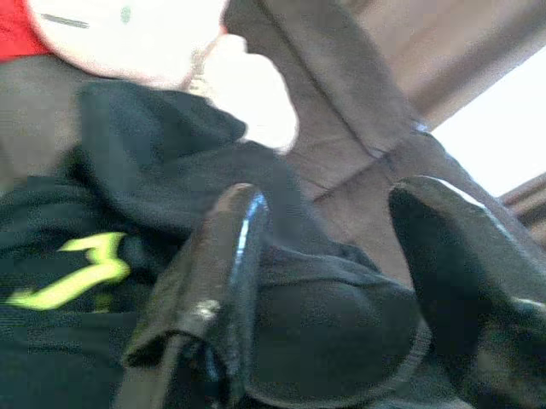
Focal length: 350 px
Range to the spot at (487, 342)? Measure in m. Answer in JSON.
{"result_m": 0.062}
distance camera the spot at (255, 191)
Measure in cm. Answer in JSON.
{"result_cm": 9.1}
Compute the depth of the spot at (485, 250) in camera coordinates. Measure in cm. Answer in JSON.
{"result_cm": 6.5}
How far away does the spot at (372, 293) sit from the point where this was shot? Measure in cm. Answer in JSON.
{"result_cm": 11.7}
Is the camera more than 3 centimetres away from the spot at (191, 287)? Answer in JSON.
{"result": true}
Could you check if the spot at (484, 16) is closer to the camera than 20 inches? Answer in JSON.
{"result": false}
